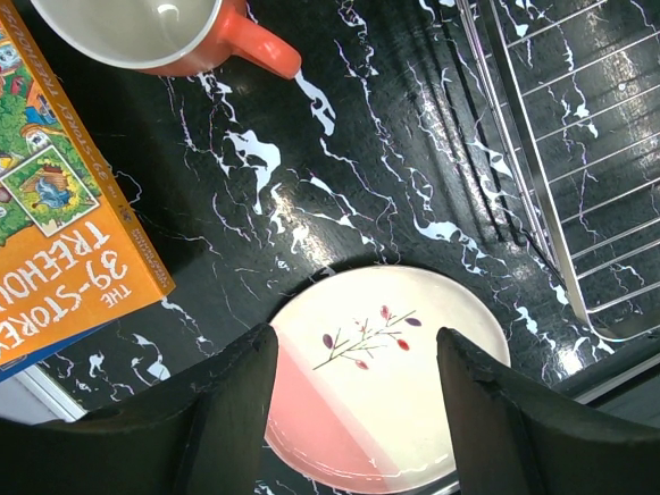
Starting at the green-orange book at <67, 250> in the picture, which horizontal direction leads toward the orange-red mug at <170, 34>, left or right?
right
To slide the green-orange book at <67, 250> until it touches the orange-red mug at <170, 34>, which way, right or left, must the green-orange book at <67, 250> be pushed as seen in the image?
right
